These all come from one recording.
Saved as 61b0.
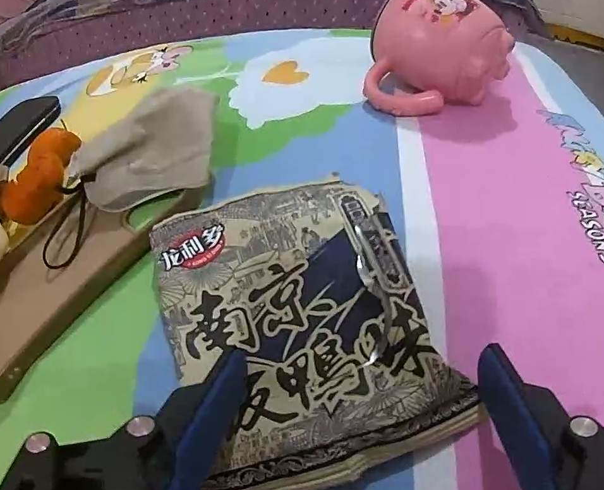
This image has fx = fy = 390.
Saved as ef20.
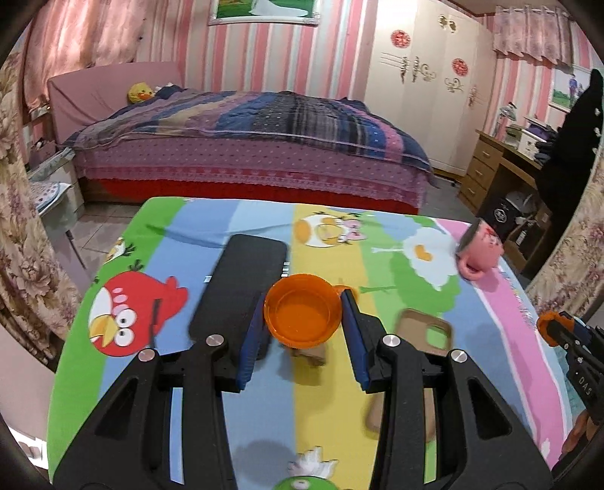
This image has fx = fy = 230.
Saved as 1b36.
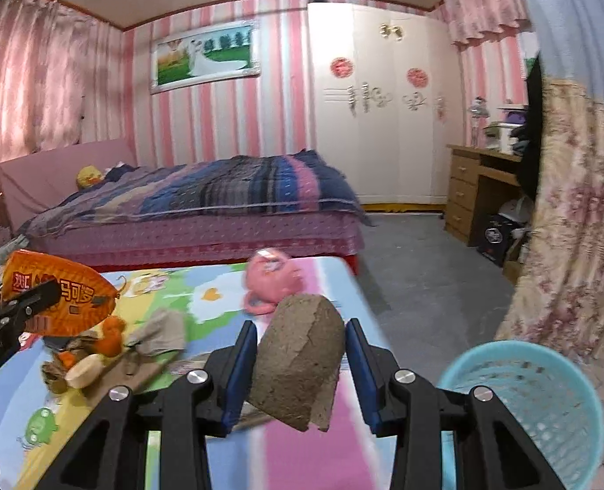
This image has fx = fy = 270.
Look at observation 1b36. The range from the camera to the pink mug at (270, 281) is 38.4 cm.
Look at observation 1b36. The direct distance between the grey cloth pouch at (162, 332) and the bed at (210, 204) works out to 88.6 cm.
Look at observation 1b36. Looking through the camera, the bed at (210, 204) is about 112.2 cm away.
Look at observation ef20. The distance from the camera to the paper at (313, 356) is 17.8 cm.
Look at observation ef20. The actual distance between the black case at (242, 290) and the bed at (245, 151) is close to 85.0 cm.
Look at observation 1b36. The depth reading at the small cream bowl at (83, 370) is 22.4 cm.
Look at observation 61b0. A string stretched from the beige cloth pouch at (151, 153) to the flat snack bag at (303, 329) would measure 12.1 cm.
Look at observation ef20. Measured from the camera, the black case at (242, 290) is 23.1 cm away.
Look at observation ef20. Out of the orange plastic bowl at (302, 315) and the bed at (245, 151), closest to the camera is the orange plastic bowl.
